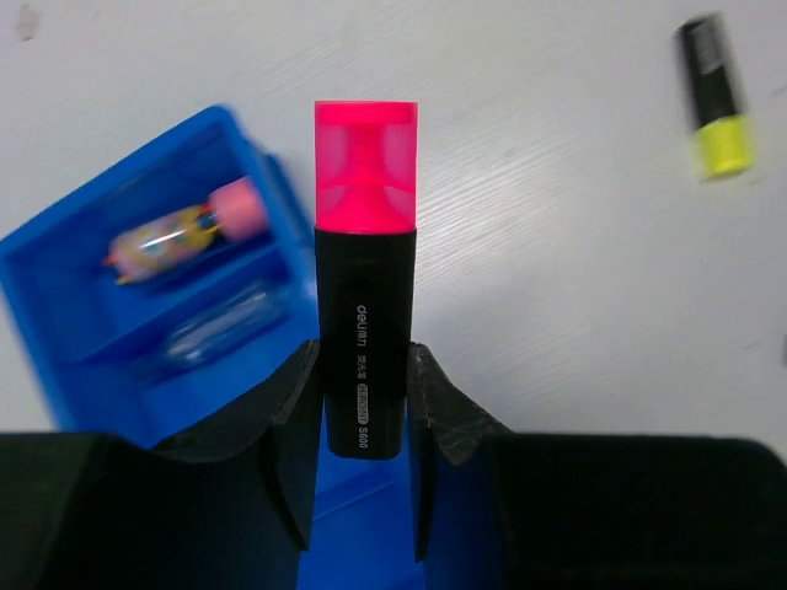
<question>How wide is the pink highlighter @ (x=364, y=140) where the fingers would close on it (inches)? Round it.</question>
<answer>1 in</answer>
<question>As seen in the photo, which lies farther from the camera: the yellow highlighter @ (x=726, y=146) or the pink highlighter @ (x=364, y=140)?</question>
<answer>The yellow highlighter</answer>
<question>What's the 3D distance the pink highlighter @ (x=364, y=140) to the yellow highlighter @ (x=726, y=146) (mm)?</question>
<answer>303 mm</answer>
